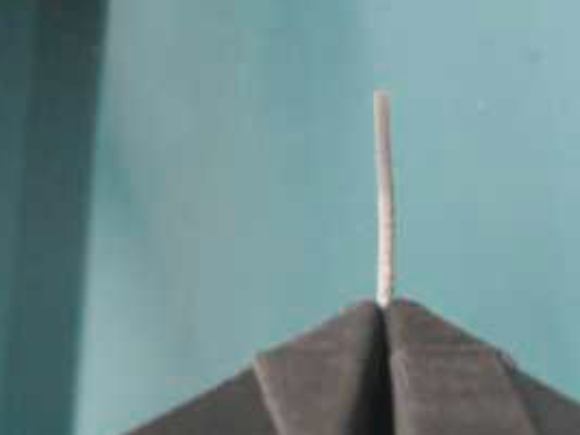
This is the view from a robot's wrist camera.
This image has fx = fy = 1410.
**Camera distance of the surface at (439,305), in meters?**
0.263 m

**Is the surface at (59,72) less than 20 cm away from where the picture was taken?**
no

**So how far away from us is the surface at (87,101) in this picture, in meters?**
0.291 m

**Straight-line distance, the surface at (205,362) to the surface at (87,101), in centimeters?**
6.2 cm

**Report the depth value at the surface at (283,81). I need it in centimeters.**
28.7 cm

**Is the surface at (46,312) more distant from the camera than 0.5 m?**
no

